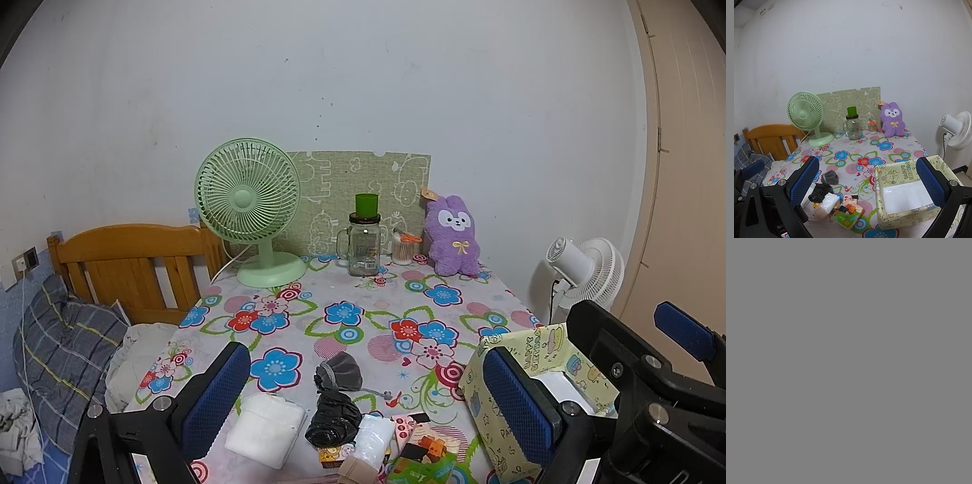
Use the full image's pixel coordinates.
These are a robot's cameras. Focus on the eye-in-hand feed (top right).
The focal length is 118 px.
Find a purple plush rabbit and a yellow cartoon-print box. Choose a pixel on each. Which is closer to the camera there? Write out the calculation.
Purple plush rabbit: pixel (893, 120), depth ≈ 67.3 cm
Yellow cartoon-print box: pixel (906, 218), depth ≈ 17.0 cm
Compare the depths: 17.0 < 67.3
Closer: yellow cartoon-print box
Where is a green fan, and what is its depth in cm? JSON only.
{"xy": [805, 115], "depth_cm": 54.4}
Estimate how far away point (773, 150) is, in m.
0.841
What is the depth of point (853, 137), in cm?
68.4
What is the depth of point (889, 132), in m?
0.667
